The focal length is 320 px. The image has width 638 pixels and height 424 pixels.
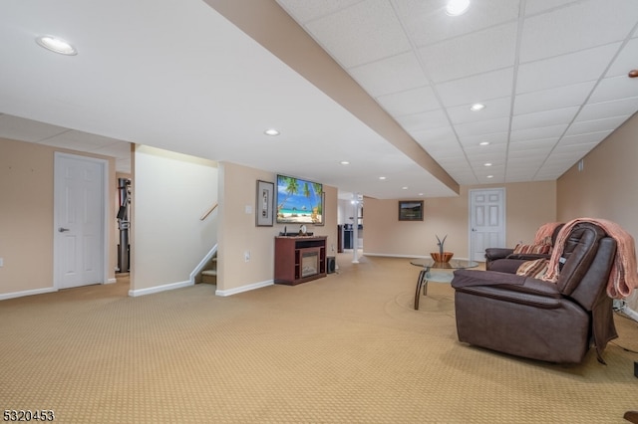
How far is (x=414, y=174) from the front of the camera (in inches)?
213

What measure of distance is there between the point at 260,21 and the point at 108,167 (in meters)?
5.01

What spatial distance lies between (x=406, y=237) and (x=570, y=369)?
7.62 m

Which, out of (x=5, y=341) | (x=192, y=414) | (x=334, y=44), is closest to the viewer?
(x=192, y=414)

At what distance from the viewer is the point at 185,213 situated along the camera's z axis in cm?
512

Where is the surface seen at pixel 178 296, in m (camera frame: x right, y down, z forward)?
(-1.92, 1.15, 4.37)

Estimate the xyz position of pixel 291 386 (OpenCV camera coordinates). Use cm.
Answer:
(-17, 106, 193)

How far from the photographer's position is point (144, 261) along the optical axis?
4.46 m

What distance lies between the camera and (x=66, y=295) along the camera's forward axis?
4383mm

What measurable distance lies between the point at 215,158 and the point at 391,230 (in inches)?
270

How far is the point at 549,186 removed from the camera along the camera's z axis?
795 cm

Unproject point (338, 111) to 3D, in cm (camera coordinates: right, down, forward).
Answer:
(15, -78, 248)

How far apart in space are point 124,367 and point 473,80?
3.27 meters

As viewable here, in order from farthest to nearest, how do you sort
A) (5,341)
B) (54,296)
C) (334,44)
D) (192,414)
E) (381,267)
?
(381,267) → (54,296) → (5,341) → (334,44) → (192,414)

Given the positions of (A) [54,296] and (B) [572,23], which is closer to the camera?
(B) [572,23]

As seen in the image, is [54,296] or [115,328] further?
[54,296]

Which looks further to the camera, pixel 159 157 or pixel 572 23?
pixel 159 157

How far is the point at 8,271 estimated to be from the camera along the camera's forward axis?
427 cm

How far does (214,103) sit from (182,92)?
0.84 ft

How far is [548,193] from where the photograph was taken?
794cm

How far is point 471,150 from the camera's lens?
4.75 m

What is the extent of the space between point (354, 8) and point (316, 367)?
7.24ft

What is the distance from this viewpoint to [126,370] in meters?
2.11
